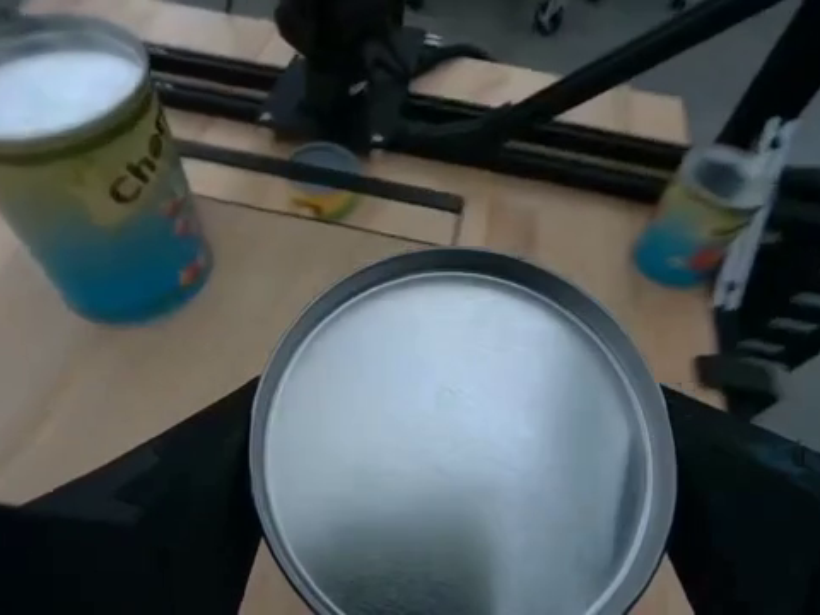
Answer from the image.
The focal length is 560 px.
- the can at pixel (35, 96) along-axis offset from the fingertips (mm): 90
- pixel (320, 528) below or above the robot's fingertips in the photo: below
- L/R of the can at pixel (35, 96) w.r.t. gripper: left
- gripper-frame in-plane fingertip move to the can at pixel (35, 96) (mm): left by 131; up by 61
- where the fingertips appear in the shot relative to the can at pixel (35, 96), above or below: below
